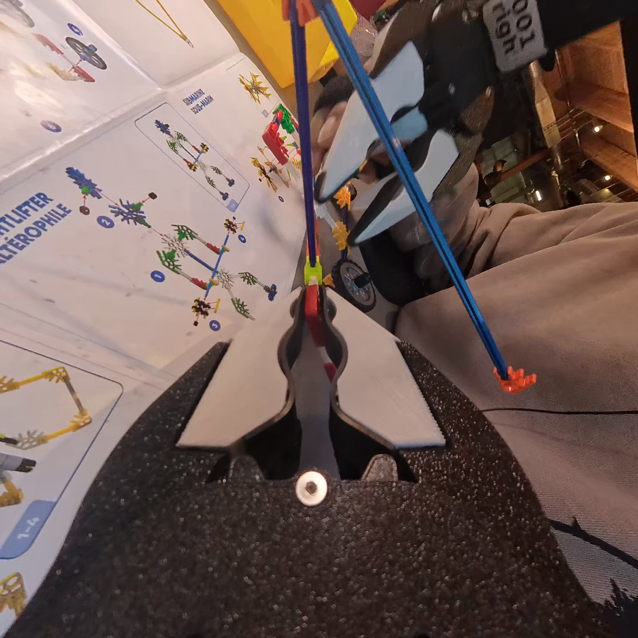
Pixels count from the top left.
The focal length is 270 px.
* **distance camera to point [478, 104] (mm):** 175
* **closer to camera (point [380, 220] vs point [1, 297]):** point [1, 297]
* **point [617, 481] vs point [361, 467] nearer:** point [361, 467]
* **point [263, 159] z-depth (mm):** 260
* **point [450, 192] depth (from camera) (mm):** 287
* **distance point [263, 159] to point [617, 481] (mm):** 353
